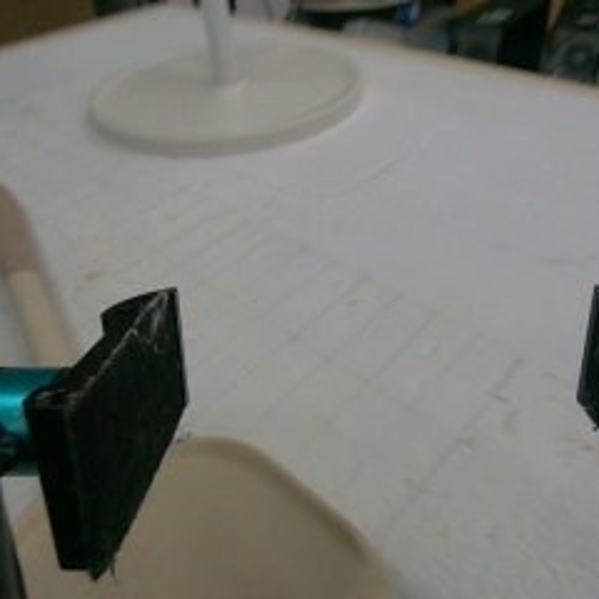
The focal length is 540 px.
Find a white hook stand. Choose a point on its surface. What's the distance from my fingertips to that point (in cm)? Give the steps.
Where the fingertips would meet: at (369, 330), depth ~ 11.2 cm
White hook stand: at (228, 101), depth ~ 39.3 cm
Forward = object depth - fingertip depth = 39.3 - 11.2 = 28.1 cm
Right of the fingertips ~ -8.0 cm
Down from the fingertips ~ -15.0 cm
Total distance = sqrt(forward**2 + right**2 + down**2) = sqrt(28.1**2 + (-8.0)**2 + (-15.0)**2) = 32.8 cm
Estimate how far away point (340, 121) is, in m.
0.38
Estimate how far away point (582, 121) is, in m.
0.36
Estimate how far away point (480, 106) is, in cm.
39.0
